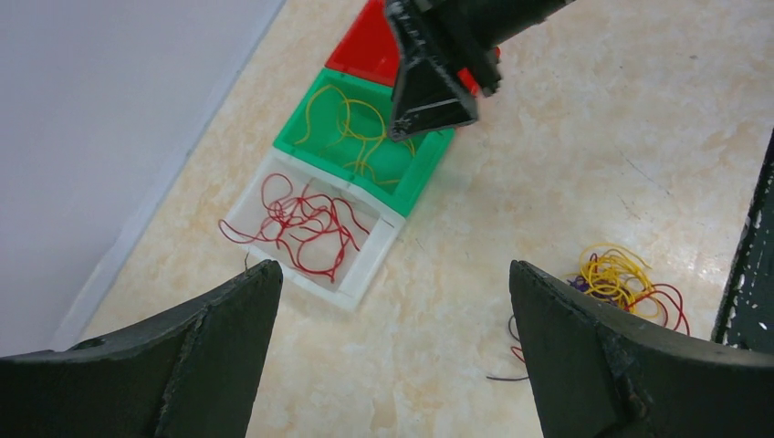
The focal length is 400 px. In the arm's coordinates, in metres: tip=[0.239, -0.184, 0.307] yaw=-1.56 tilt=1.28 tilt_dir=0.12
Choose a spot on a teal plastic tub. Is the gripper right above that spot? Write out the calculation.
Teal plastic tub: pixel (385, 166)
Spot straight below the gripper: (494, 341)
Error right in the image ≈ -0.114 m
Error up in the image ≈ 0.218 m
Image right, in the arm's axes = (cos(yaw), sin(yaw)) = (cos(-1.56), sin(-1.56)) = (0.011, -1.000)
Image up, in the arm's axes = (-sin(yaw), cos(yaw)) = (1.000, 0.011)
Move = error right * image right + error up * image up = -0.114 * (0.011, -1.000) + 0.218 * (1.000, 0.011) = (0.217, 0.116) m
Goal = tip + move = (0.239, -0.184) + (0.217, 0.116) = (0.456, -0.068) m
Length of the move = sqrt(0.217^2 + 0.116^2) = 0.246 m
Lined up (within 0.02 m)? 0.246 >= 0.02, so no
